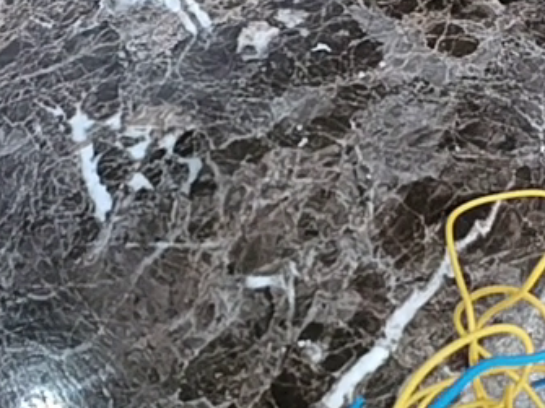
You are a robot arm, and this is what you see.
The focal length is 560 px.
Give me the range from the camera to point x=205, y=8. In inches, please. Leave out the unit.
7.4
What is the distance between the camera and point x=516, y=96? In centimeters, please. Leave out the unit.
18.2
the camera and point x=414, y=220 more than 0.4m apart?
No.
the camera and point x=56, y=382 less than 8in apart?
Yes.
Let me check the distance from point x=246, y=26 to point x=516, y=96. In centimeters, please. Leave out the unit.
9.8
